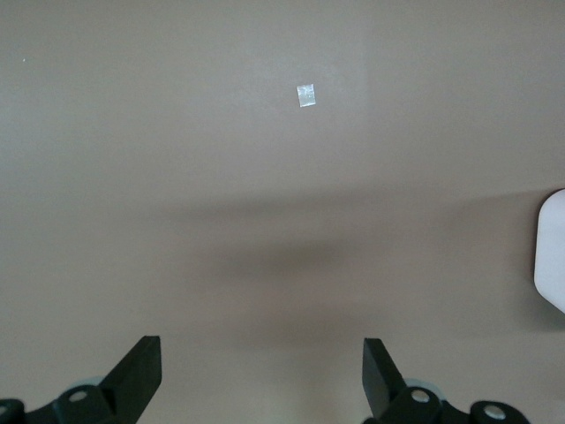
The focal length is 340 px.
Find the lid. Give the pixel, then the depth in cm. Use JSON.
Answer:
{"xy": [551, 256], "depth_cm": 51.8}

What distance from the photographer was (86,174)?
0.533 m

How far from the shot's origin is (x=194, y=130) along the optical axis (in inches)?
20.24

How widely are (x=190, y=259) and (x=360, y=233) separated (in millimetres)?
283

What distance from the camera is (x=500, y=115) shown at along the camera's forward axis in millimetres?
508

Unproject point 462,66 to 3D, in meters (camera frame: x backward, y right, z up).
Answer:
(-0.490, 0.256, 0.216)

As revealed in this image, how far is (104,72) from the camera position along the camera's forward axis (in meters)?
0.495

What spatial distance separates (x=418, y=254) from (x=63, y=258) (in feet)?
1.944

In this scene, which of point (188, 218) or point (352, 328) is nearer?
point (188, 218)

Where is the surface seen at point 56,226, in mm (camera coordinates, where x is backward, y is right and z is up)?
(-554, -374, -18)

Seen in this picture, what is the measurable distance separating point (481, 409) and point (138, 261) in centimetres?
55.9

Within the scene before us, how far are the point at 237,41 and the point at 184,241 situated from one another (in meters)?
0.314

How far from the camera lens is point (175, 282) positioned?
577 millimetres

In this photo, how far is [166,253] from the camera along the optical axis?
56.4 cm

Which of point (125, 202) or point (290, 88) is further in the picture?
point (125, 202)

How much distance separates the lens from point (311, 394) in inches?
25.16

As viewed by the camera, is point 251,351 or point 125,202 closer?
point 125,202

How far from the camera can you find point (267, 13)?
18.65 inches
